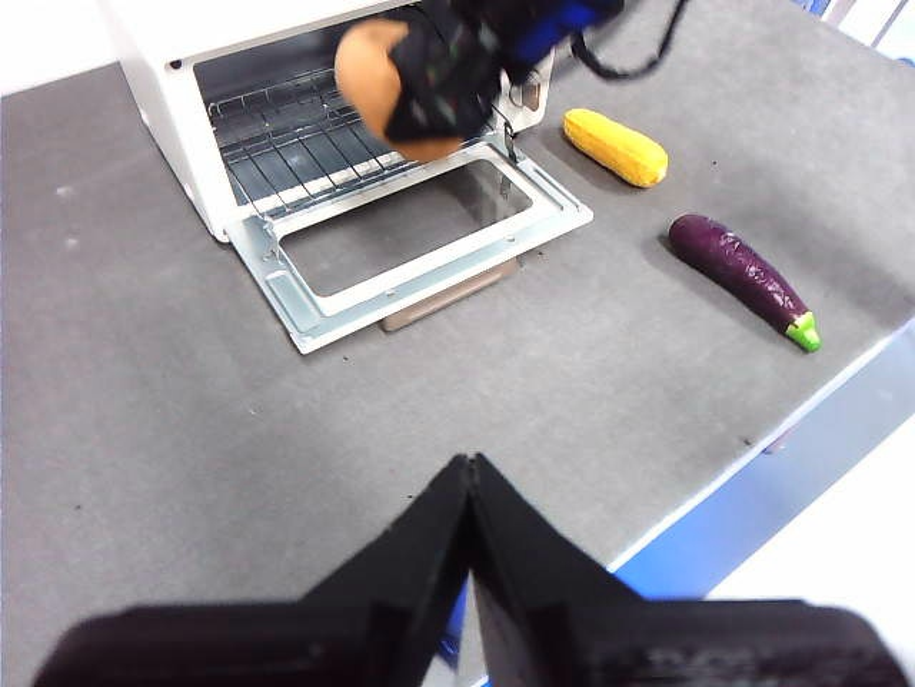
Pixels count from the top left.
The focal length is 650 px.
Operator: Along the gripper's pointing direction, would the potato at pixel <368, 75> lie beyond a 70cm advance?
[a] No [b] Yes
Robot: a
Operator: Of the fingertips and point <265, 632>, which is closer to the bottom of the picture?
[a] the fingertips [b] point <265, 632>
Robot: b
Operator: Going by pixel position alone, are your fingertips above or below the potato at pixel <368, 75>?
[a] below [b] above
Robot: a
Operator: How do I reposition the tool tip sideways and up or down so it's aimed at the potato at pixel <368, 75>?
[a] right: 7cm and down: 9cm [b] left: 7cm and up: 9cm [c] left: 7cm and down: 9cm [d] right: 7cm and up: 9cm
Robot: b
